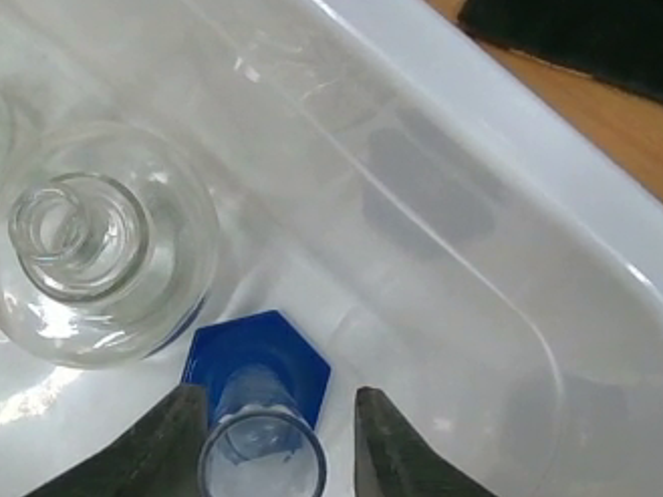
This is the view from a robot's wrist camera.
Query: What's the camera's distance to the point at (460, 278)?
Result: 180 mm
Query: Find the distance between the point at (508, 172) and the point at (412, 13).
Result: 29 mm
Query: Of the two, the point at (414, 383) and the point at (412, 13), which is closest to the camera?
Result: the point at (412, 13)
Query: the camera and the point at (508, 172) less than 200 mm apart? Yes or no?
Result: yes
